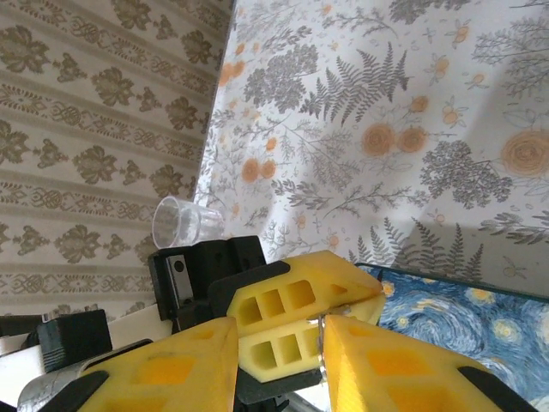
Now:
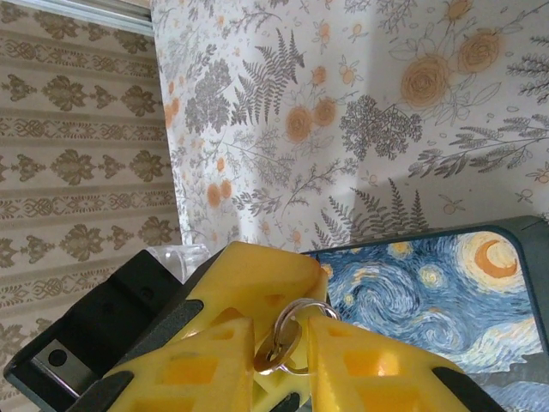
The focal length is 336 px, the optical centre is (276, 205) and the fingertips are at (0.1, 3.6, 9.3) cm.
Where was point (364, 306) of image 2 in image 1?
[418, 333]
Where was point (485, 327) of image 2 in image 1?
[547, 391]
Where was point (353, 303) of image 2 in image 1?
[407, 327]
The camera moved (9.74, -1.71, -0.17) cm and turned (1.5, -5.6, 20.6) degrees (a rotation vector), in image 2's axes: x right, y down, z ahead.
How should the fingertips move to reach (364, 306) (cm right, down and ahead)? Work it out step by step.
Match in image 1: (418, 333)
Lens distortion: small
Corrected for the turn = (418, 333) rotated by (-1.5, 5.6, -20.6) degrees = (500, 282)
Parallax in x = 500 - 364 = 136 px
Pixels from centre = 500 - 276 = 224 px
Depth = (focal length * move right - pixels from centre * move ahead) / parallax = (336 * 9.74 - 224 * (-0.17)) / 136 = (3272.64 - (-38.08)) / 136 = 3310.72 / 136 = 24.3 cm
Right of the camera = (x - centre x) * depth / focal length = (364 - 276) * 24.3 / 336 = 6.4 cm
Down from the camera = (y - centre y) * depth / focal length = (306 - 205) * 24.3 / 336 = 7.3 cm
Offset = (right, down, depth) - fingertips = (6.4, 7.3, 24.3) - (0.1, 3.6, 9.3) = (6.3, 3.7, 15.0) cm
Between the fingers? no
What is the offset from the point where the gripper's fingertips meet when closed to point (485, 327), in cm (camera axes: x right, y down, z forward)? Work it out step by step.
Match in image 1: (547, 391)
Lens distortion: small
Corrected for the turn = (547, 391) rotated by (-1.5, 5.6, -20.6) degrees = (667, 296)
Parallax in x = 667 - 485 = 182 px
Pixels from centre = 667 - 276 = 391 px
Depth = (focal length * move right - pixels from centre * move ahead) / parallax = (336 * 9.74 - 391 * (-0.17)) / 182 = (3272.64 - (-66.47)) / 182 = 3339.11 / 182 = 18.3 cm
Right of the camera ~ 11.5 cm
Down from the camera ~ 6.8 cm
Offset = (right, down, depth) - fingertips = (11.5, 6.8, 18.3) - (0.1, 3.6, 9.3) = (11.4, 3.2, 9.0) cm
Between the fingers? no
